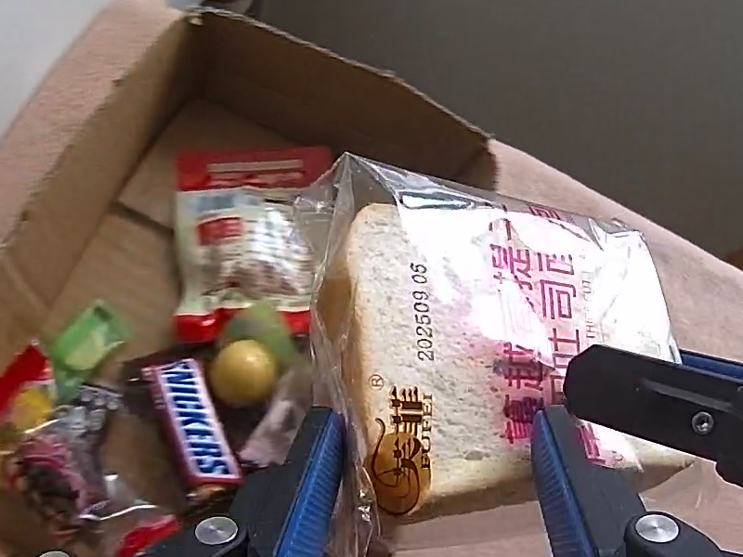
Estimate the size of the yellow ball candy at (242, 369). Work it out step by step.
True size: about 2.6 cm
Opposite edges: (233, 341), (254, 406)
Size in the image = sqrt((254 - 233)^2 + (406 - 341)^2) = 68 px
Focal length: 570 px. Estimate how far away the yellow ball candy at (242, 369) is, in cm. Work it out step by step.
Distance from the camera = focal length * true size / size in the image = 570 * 2.6 / 68 = 21.8 cm
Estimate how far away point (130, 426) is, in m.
0.201
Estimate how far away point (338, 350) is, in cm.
11.8
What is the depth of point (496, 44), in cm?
74.4
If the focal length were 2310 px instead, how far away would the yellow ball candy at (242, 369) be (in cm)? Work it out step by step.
Distance from the camera = focal length * true size / size in the image = 2310 * 2.6 / 68 = 88.3 cm
